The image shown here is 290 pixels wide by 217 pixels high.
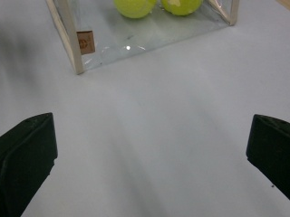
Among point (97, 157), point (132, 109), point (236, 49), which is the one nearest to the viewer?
point (97, 157)

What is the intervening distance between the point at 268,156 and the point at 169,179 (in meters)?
0.13

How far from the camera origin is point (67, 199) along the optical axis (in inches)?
7.10

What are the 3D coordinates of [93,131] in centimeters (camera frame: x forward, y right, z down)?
(21.4, -5.6, 2.5)

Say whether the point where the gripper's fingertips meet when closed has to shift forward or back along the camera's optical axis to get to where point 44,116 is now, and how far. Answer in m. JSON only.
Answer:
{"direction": "back", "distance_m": 0.034}

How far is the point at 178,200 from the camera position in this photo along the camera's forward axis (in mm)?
185

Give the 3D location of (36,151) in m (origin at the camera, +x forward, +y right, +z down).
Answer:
(0.069, -0.039, 0.016)

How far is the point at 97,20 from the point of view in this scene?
0.993ft

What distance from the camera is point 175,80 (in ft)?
0.83

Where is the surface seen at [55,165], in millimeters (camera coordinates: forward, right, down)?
(194, -90, 58)

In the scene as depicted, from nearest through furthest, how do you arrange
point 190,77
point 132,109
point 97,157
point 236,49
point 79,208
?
1. point 79,208
2. point 97,157
3. point 132,109
4. point 190,77
5. point 236,49

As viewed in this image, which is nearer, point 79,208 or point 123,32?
point 79,208

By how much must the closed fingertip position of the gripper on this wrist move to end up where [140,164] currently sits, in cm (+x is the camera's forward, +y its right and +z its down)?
(8.7, -0.7, 5.0)

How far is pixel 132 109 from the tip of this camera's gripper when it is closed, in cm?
11.8

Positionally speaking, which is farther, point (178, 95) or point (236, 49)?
point (236, 49)

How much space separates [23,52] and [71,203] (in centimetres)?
21.4

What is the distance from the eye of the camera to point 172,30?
0.30 meters

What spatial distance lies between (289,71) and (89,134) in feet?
0.88

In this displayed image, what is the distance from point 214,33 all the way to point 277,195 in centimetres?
22.3

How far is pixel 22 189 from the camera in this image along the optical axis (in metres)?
0.06

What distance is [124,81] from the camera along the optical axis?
24.8cm

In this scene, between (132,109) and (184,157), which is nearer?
(184,157)

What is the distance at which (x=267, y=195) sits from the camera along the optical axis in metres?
0.19

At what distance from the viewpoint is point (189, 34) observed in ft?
0.96

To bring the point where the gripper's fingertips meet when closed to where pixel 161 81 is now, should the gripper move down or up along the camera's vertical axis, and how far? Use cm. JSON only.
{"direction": "up", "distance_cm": 4.0}

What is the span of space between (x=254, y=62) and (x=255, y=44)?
0.116 feet

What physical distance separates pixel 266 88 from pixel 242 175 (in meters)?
0.12
